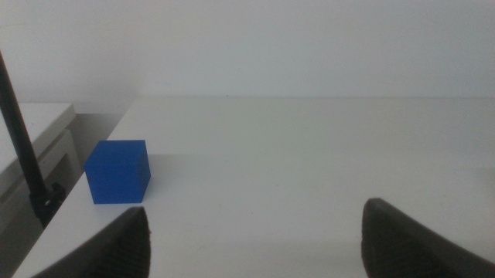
Query: A box must be placed so both the blue cube at (117, 171) and the dark rod at (22, 147) are to its left in the image. Which one should it sit just beside, the blue cube at (117, 171) or the dark rod at (22, 147)?
Result: The blue cube
Query: To correct an aim that landed on the dark rod at (22, 147) when the blue cube at (117, 171) was the target, which way in the image should it move, left or right?
Result: Right
